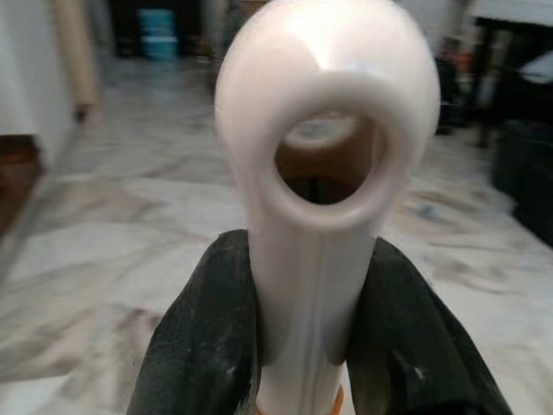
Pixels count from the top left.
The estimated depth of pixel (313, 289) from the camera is 6.6 cm.
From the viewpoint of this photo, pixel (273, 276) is 6.7 cm away.
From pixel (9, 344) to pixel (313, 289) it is 116.9 cm.
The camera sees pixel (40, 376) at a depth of 90.9 cm.
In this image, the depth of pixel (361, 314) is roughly 7.6 cm.
